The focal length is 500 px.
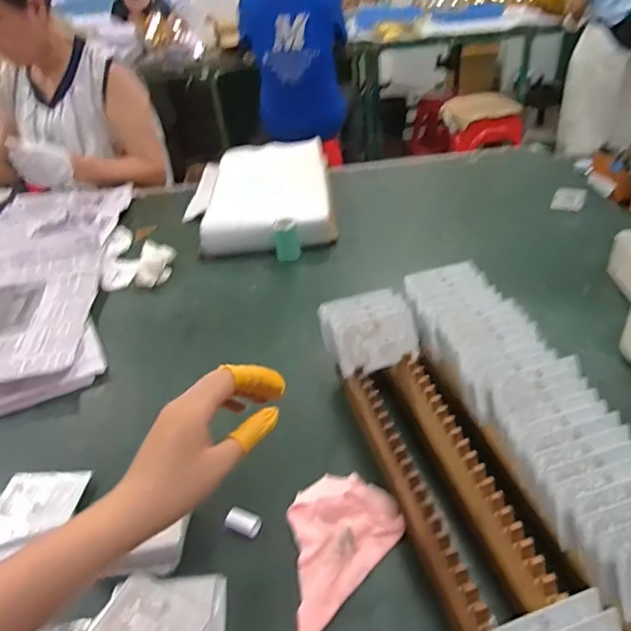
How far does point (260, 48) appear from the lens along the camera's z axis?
2.205m

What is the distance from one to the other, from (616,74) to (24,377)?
2.451 m

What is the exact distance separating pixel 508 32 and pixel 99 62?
189.1cm

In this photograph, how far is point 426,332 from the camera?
1.724 ft

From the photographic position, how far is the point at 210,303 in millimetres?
795

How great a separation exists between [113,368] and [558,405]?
540 mm

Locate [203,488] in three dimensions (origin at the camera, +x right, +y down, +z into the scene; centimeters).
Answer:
(-7.6, 12.0, 34.0)

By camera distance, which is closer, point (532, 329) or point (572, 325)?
point (532, 329)

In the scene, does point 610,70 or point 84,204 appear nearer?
point 84,204

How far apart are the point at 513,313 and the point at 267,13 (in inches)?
81.01

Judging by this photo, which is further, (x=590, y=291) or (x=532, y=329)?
(x=590, y=291)

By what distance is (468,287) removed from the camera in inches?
21.61

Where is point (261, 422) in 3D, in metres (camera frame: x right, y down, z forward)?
(-0.039, 0.081, 0.370)

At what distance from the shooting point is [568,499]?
1.142 feet

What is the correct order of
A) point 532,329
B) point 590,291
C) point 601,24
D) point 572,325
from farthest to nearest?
point 601,24 → point 590,291 → point 572,325 → point 532,329

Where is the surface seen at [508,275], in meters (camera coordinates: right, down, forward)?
(0.299, -0.059, 0.767)

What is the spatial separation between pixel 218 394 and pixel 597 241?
704 mm

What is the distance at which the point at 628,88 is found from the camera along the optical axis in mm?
2123

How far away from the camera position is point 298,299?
77.9 cm

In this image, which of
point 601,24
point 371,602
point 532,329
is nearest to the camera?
point 371,602

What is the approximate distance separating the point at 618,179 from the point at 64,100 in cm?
122.7

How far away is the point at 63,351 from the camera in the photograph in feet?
2.329

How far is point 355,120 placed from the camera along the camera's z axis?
8.698 feet
